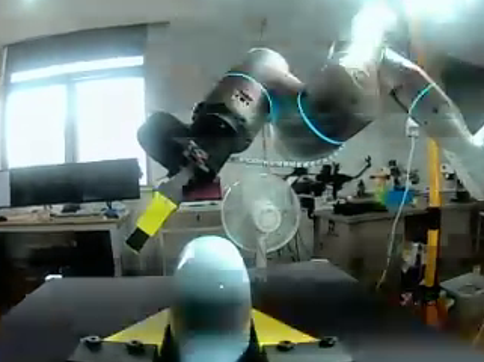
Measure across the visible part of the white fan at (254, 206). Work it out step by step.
Real size ≈ 30.8 cm
Opposite edges: (233, 186), (288, 240)
Apparent size = √((288 - 233)² + (240 - 186)²) = 77 px
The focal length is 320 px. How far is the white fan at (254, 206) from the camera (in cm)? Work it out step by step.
Depth = focal length × real size / apparent size = 320 × 30.8 / 77 = 128.0 cm
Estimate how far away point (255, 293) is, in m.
0.574
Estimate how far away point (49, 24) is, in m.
2.393
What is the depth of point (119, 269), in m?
2.131
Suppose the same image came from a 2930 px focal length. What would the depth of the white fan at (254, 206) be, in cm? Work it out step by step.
Depth = focal length × real size / apparent size = 2930 × 30.8 / 77 = 1172.0 cm
